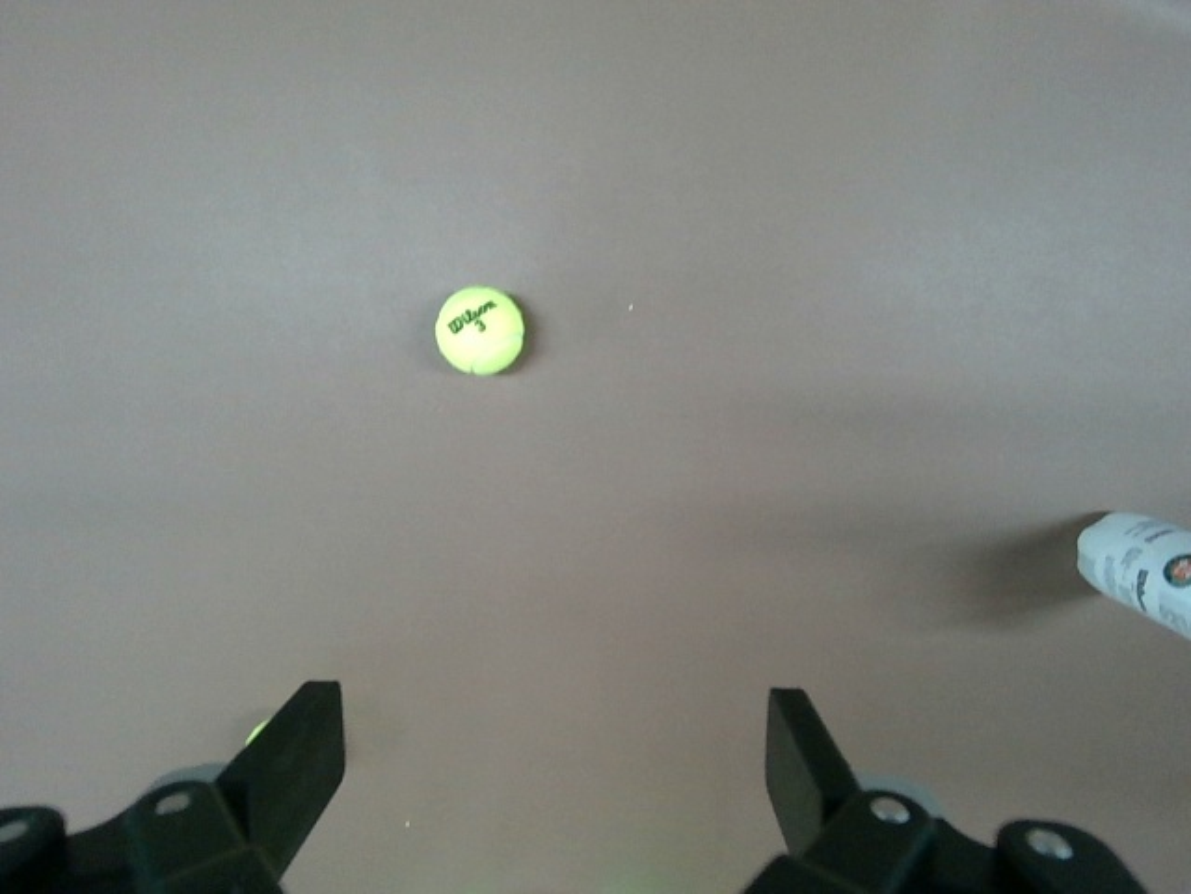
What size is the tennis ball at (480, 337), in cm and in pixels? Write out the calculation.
Physical size ≈ 6.7 cm
Edge pixels: (480, 287), (480, 375)
Size in the image = 375 - 287 = 88 px
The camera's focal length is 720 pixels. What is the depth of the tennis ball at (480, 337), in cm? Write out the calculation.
Distance from the camera = focal length × physical size / size in the image = 720 × 6.7 / 88 = 54.8 cm
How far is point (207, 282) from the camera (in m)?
0.60
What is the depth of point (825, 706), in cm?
65.5
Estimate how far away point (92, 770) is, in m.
0.68
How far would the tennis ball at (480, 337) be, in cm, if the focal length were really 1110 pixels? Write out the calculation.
Distance from the camera = focal length × physical size / size in the image = 1110 × 6.7 / 88 = 84.5 cm
